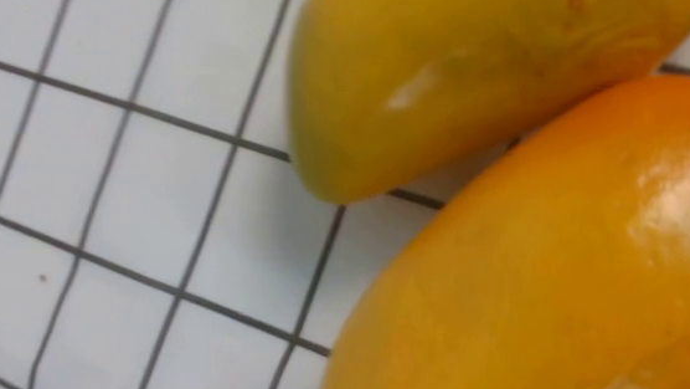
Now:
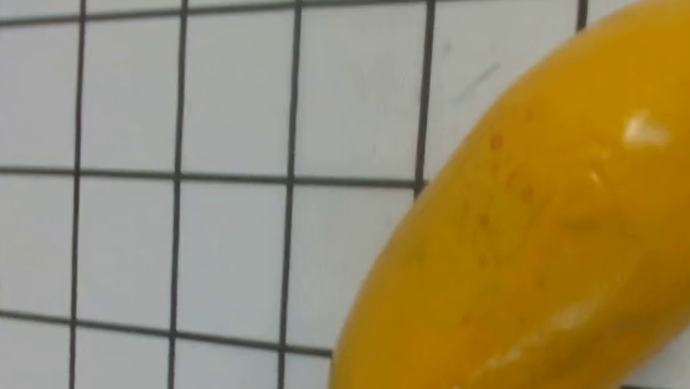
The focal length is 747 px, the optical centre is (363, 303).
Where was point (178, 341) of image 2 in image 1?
out of view
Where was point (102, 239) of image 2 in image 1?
out of view
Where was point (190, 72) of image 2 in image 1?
out of view
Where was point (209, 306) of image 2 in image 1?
out of view
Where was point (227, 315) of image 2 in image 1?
out of view
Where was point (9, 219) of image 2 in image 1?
out of view
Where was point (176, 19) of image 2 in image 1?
out of view
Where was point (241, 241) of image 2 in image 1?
out of view
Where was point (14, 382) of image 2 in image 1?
out of view
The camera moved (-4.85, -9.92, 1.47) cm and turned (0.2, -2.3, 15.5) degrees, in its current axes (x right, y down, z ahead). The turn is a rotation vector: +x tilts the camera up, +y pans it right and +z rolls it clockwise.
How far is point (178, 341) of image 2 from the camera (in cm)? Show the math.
Match in image 1: out of view, so can't triangulate
Depth by eye ≈ 23.3 cm
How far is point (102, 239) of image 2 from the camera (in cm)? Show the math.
Match in image 1: out of view, so can't triangulate
Depth by eye ≈ 24.1 cm
